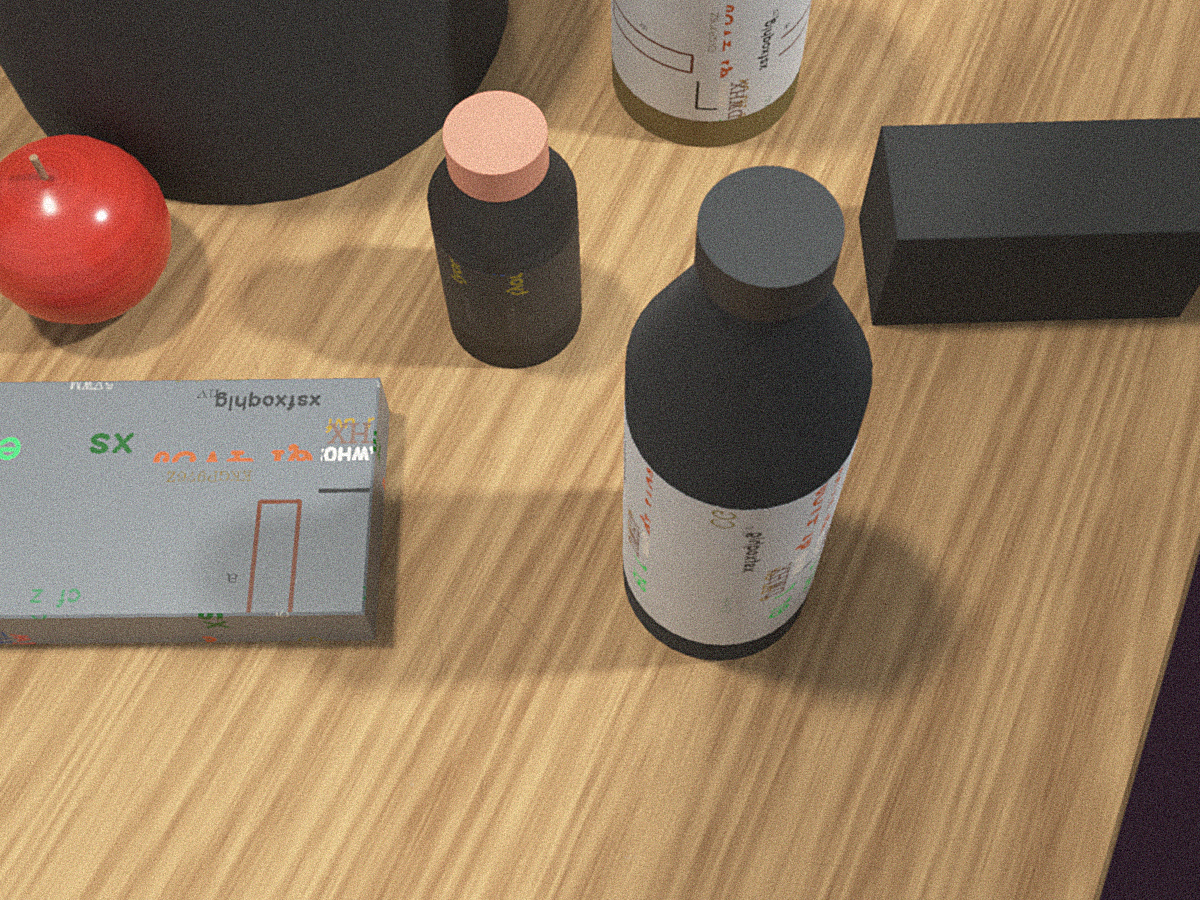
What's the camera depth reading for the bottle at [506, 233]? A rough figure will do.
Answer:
Around 440mm
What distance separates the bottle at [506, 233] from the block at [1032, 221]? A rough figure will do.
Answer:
Around 165mm
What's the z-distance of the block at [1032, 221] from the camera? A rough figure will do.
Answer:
Around 467mm
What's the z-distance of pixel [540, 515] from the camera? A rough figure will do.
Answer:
Around 480mm
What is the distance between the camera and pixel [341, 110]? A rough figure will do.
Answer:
Around 504mm
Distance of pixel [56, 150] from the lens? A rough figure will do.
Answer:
Around 478mm
